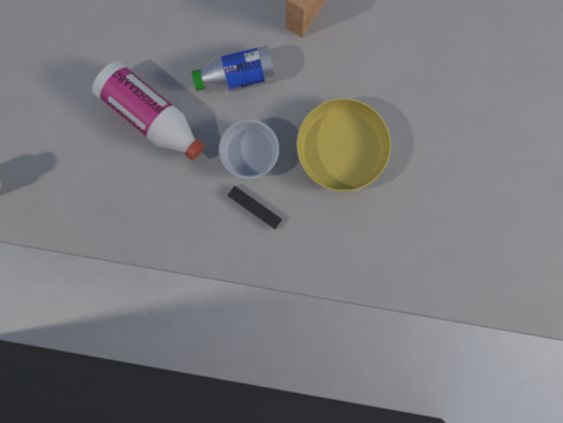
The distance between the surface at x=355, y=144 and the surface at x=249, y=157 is 16.2 cm.
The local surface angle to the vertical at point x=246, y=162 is 90 deg.
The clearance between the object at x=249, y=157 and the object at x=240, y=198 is 1.7 cm.
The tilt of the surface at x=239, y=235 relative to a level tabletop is 0 deg.
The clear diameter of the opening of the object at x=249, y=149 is 8.1 cm.
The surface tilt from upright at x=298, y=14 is 0 deg.
